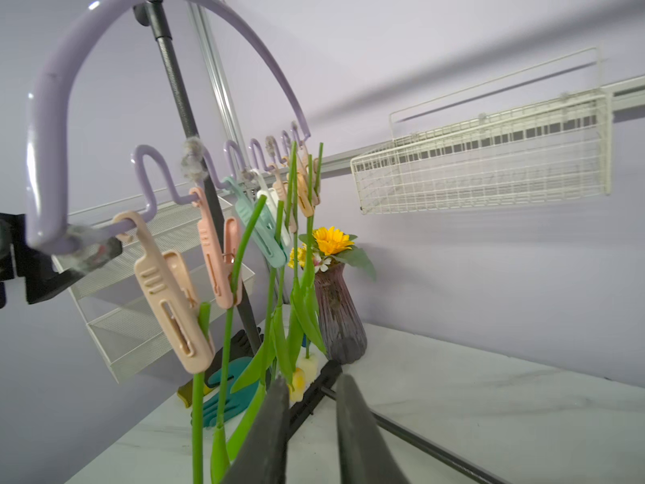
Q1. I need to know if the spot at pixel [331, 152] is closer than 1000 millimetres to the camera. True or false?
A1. true

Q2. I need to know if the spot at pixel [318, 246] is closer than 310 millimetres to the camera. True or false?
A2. false

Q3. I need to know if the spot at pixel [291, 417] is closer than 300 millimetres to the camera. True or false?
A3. false

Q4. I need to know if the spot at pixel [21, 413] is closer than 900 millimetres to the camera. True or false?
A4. true

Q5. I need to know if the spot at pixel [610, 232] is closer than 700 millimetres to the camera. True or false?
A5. true

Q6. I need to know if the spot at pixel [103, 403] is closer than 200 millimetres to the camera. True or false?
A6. false

